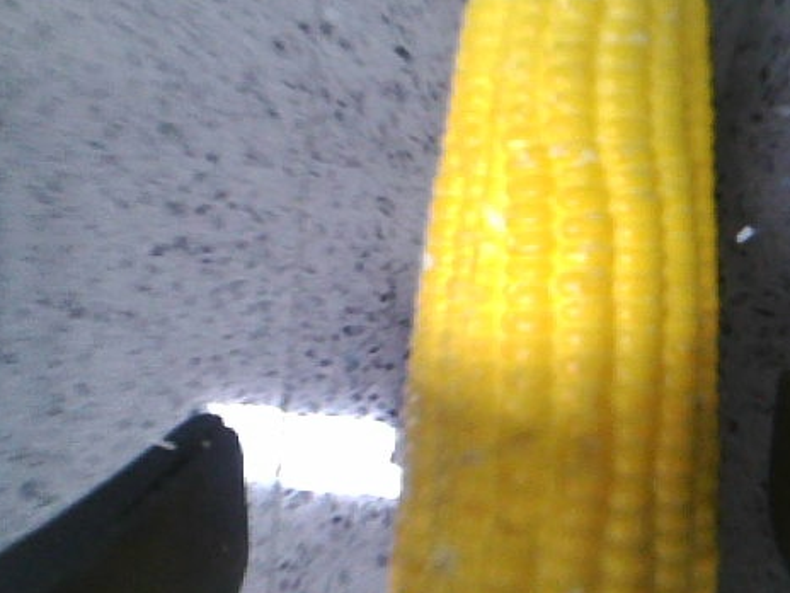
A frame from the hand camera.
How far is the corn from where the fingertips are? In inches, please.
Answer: 0.9 inches in a straight line.
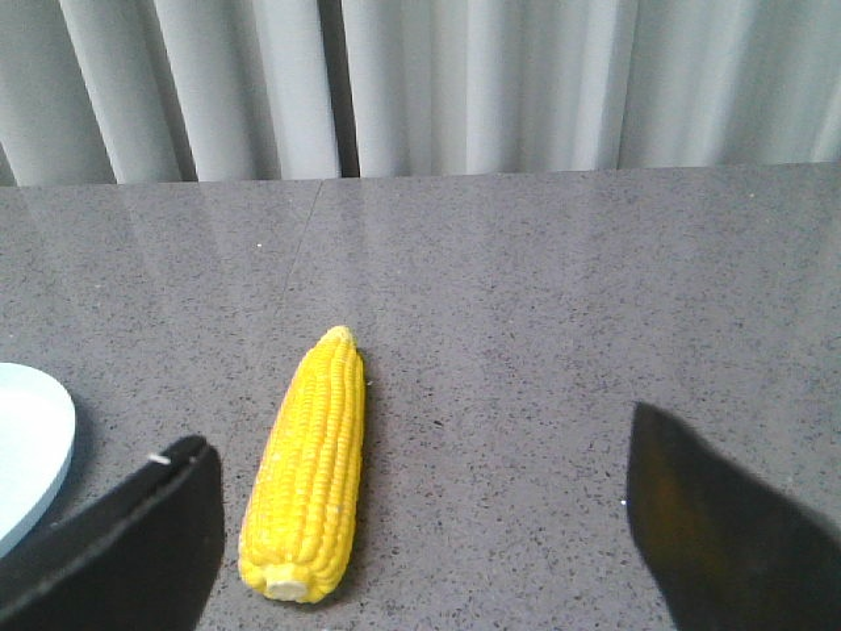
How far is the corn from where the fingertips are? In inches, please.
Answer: 8.1 inches in a straight line.
